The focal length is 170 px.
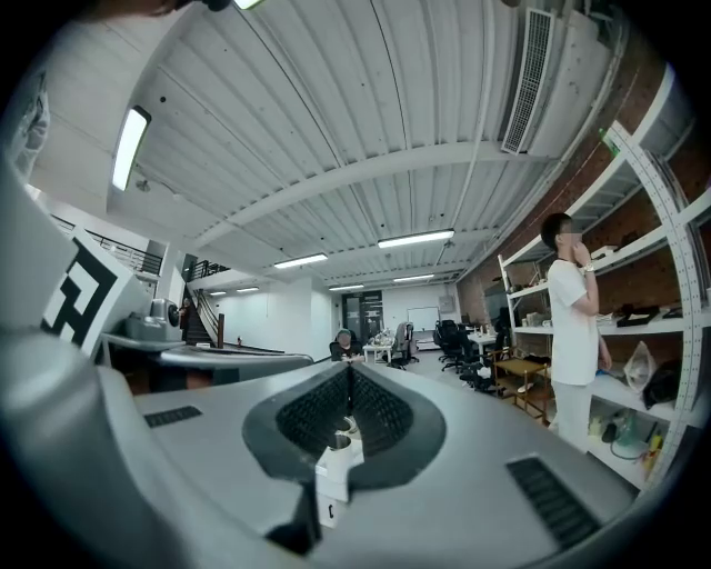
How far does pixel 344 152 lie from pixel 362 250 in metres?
2.241

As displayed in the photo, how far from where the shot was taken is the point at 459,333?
2988 millimetres

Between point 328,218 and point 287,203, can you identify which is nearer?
point 287,203

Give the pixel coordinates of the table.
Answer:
(376, 352)

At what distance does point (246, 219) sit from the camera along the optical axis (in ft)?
6.757

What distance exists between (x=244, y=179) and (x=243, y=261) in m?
2.804

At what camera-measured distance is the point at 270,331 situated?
15.924 ft

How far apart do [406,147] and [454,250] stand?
3296 mm

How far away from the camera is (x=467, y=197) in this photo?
202.0cm

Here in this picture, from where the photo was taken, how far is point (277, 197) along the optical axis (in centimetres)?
184.2

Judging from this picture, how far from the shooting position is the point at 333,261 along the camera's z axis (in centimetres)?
385.9

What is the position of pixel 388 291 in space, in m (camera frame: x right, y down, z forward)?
(1.090, 0.366, 5.152)

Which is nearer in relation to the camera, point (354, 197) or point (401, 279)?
point (354, 197)

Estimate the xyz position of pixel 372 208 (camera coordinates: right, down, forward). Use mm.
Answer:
(286, -1068, 2362)

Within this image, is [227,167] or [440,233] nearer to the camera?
[227,167]

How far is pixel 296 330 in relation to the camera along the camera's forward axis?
15.331 ft

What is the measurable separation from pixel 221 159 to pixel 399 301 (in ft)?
16.713

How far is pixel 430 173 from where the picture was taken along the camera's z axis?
1697mm
